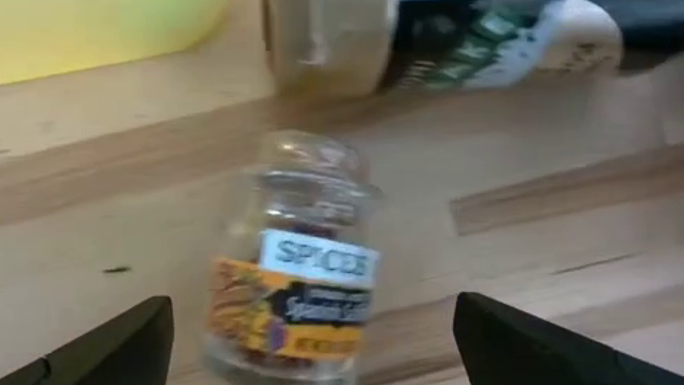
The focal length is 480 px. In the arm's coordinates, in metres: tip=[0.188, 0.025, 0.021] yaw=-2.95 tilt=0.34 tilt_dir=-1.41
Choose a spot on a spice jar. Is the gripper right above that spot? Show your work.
Spice jar: at (294, 269)
Where the gripper would land: (326, 319)
Gap right in the image ~ -0.008 m
Gap up in the image ~ 0.012 m
Image right, in the arm's axes = (cos(yaw), sin(yaw)) = (cos(-2.95), sin(-2.95)) = (-0.982, -0.190)
Image up, in the arm's axes = (-sin(yaw), cos(yaw)) = (0.190, -0.982)
Move = gap right * image right + gap up * image up = -0.008 * (-0.982, -0.190) + 0.012 * (0.190, -0.982) = (0.010, -0.010) m
Target = tip + move = (0.188, 0.025) + (0.010, -0.010) = (0.198, 0.015) m
Length of the move = sqrt(0.010**2 + (-0.010)**2) = 0.014 m
Lined up (within 0.02 m)? 0.014 < 0.02, so yes
